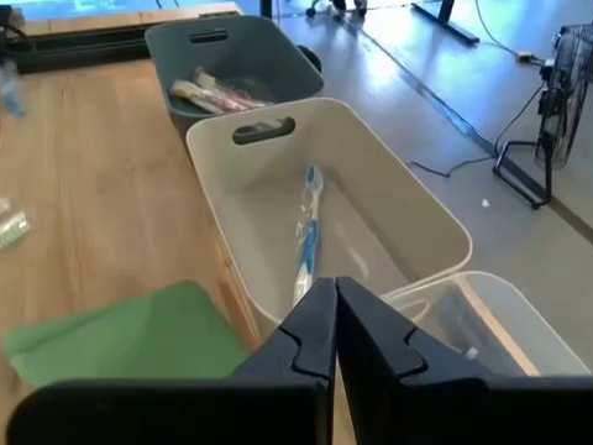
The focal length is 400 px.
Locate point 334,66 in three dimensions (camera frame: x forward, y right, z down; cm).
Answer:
(243.7, 23.3, -95.8)

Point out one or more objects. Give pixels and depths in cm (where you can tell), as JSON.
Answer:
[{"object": "white bin", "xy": [368, 186], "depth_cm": 33.7}, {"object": "clear bin", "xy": [492, 328]}]

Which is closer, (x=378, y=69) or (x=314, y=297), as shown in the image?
(x=314, y=297)

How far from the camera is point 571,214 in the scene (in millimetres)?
1610

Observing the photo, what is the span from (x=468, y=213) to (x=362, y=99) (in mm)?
920

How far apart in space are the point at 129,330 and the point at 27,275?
10.6 cm

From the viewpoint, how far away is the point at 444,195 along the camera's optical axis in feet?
5.424

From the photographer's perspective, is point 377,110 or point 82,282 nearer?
point 82,282

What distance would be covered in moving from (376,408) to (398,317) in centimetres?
1.8

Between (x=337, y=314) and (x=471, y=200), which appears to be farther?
(x=471, y=200)

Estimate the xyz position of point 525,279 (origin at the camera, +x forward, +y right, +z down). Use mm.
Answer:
(1377, 803, 201)

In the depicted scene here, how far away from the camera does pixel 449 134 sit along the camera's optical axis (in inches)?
77.48

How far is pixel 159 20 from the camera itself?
621mm

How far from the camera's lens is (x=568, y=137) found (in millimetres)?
1496

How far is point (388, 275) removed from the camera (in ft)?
1.023

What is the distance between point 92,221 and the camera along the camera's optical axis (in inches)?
13.59

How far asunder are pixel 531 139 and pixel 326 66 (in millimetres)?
1223

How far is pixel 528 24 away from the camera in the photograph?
2.950 m
